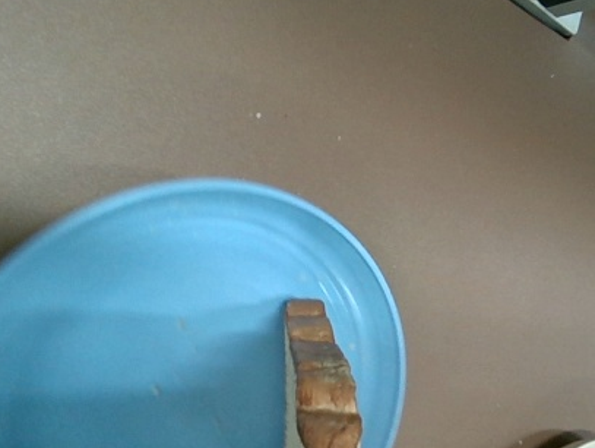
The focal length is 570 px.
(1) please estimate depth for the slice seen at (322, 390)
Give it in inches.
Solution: 6.5
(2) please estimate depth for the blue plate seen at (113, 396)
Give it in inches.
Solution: 9.1
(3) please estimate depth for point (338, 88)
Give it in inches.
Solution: 11.2
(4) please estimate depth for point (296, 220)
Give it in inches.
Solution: 10.1
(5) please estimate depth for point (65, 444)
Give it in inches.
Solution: 8.8
